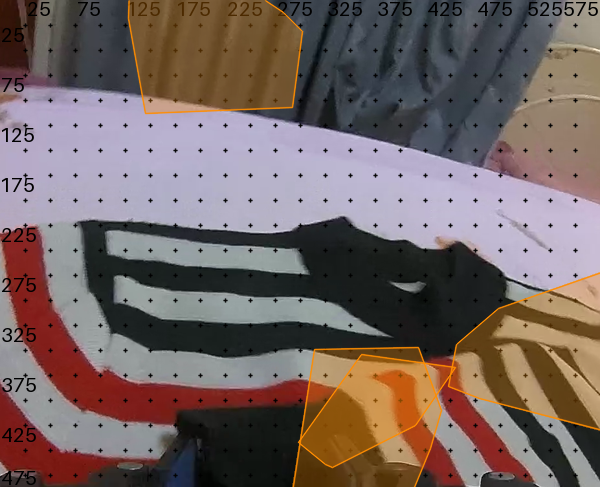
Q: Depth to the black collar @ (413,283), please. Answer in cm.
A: Around 29.3 cm
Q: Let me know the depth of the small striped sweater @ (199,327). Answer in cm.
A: Around 21.4 cm
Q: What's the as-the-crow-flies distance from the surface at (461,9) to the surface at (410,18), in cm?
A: Around 16.1 cm
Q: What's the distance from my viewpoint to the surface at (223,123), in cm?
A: Around 44.2 cm
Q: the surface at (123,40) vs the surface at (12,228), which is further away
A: The surface at (123,40)
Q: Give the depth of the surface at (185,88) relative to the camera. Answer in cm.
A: Around 140.2 cm
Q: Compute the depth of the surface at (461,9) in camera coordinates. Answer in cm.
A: Around 127.6 cm
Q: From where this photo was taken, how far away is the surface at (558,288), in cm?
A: Around 36.7 cm
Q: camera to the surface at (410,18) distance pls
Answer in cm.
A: Around 135.7 cm
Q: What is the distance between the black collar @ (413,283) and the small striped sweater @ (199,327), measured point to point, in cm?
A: Around 14.1 cm
